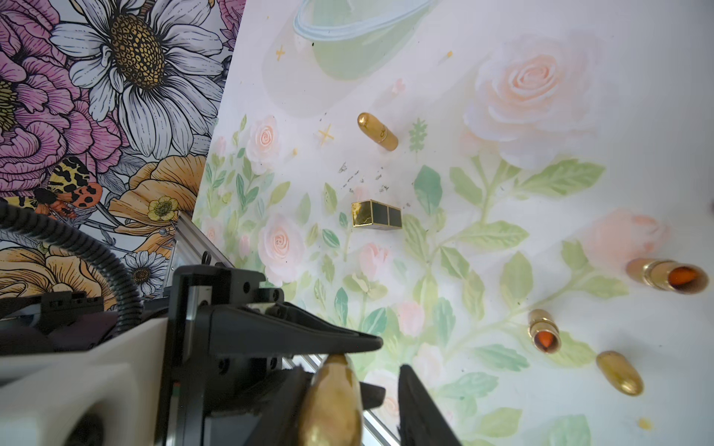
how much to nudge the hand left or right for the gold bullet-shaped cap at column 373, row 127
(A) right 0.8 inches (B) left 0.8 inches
A
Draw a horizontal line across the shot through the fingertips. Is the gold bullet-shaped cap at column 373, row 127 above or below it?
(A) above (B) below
A
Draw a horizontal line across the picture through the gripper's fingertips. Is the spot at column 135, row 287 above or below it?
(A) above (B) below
A
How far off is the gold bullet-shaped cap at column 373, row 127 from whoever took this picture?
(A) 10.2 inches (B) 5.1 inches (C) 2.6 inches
A
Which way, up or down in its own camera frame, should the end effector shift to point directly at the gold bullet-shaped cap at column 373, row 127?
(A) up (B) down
A
